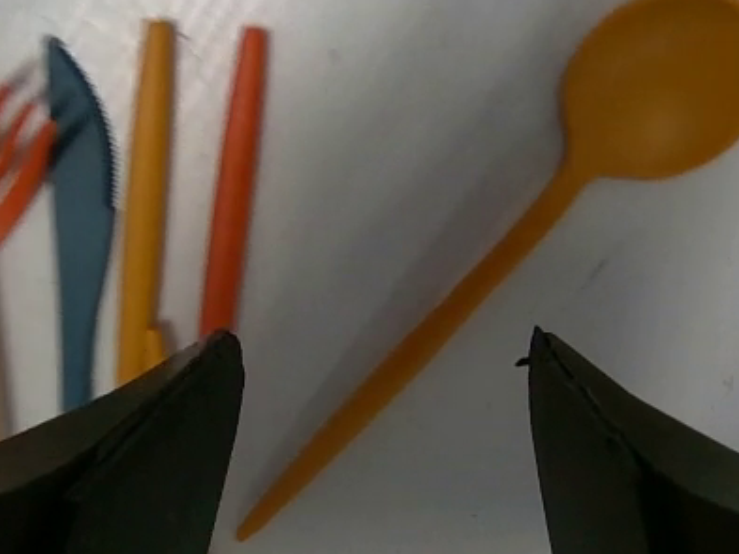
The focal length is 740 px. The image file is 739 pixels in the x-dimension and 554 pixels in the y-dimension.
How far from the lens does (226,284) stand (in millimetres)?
171

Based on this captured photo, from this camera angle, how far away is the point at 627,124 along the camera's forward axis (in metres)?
0.157

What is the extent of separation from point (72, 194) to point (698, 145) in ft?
0.456

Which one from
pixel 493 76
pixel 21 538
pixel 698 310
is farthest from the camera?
pixel 698 310

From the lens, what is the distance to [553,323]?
181 mm

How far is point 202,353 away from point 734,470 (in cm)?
8.6

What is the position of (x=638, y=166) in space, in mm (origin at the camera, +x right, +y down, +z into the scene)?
(60, -25, 161)

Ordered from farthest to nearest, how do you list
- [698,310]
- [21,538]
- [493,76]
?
1. [698,310]
2. [493,76]
3. [21,538]

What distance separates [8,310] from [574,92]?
0.453 ft

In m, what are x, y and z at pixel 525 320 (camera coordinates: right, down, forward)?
(0.039, 0.011, 0.181)

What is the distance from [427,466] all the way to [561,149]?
0.089 meters

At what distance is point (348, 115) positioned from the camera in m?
0.162

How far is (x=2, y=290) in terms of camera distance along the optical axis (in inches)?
6.87

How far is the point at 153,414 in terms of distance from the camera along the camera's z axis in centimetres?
10.2

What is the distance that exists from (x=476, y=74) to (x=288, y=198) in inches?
1.97

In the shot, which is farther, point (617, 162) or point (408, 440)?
point (408, 440)

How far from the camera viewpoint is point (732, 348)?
185mm

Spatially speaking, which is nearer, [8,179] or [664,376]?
[8,179]

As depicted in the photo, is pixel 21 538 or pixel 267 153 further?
pixel 267 153

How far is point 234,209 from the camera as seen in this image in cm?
16.4

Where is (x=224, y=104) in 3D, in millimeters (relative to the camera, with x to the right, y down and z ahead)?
(-31, -37, 161)

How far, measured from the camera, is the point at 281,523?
0.654 feet

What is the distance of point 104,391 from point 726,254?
156 mm
